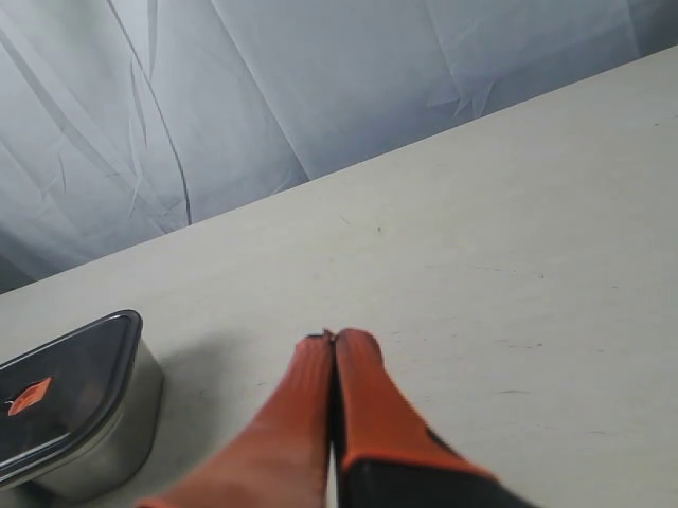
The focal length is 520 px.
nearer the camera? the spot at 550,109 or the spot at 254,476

I'd say the spot at 254,476.

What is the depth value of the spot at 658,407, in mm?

Close to 278 mm.

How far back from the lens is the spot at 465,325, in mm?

Somewhere near 384 mm.

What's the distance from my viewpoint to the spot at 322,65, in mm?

I'd estimate 722 mm.

